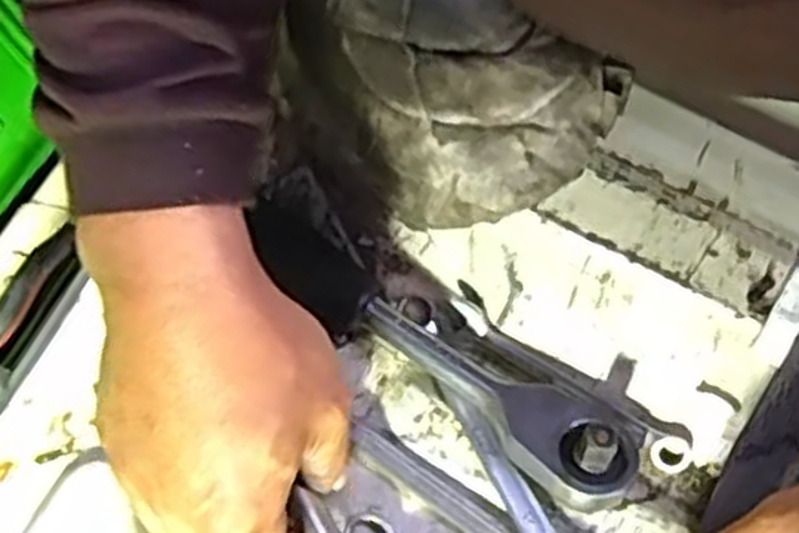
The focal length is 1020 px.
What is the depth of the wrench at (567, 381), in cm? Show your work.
Opposite edges: (461, 284), (692, 449)
Physical size across the line of sight ≈ 12.9 cm
Size in the image = sqrt((692 - 461)^2 + (449 - 284)^2) = 284 px
Distance = focal length * physical size / size in the image = 1020 * 12.9 / 284 = 46.3 cm
